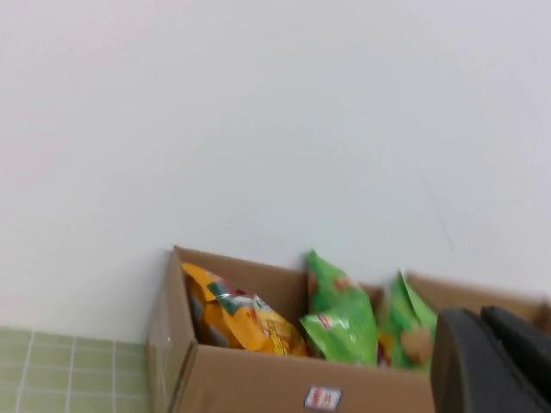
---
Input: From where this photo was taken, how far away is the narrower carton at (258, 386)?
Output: I'd say 0.482 m.
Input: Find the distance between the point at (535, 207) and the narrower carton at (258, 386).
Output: Close to 0.482 m.
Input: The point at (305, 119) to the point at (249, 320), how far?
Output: Somewhere around 0.237 m.
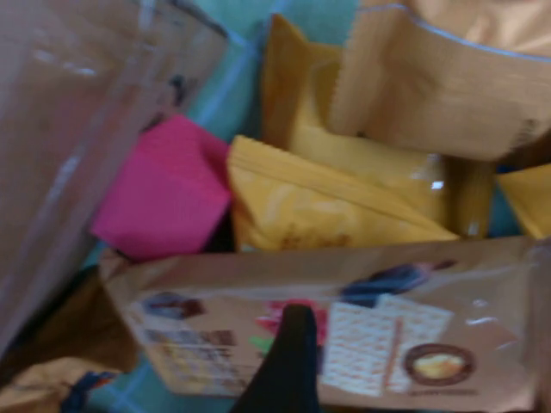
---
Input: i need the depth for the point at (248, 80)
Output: Somewhere near 0.228 m.
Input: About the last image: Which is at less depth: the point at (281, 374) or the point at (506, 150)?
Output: The closer one is the point at (281, 374).
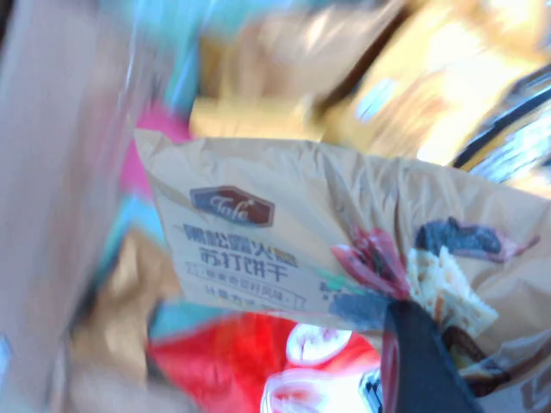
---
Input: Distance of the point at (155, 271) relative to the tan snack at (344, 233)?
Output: I'd say 0.241 m.
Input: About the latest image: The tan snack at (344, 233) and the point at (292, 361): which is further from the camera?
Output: That's the point at (292, 361).
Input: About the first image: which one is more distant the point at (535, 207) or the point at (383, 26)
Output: The point at (535, 207), it's more distant.
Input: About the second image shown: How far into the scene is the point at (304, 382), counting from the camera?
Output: Approximately 0.079 m.
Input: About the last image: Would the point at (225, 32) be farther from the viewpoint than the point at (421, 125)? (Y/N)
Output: Y
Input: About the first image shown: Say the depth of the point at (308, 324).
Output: The camera is 0.546 m from the point at (308, 324).
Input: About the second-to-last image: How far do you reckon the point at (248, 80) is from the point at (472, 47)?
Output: Around 0.102 m, point to point.
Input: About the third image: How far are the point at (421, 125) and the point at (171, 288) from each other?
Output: They're about 0.183 m apart.
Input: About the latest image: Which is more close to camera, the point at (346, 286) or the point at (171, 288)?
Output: The point at (346, 286) is nearer the lens.
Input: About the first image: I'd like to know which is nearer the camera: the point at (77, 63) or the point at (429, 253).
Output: The point at (77, 63) is nearer.
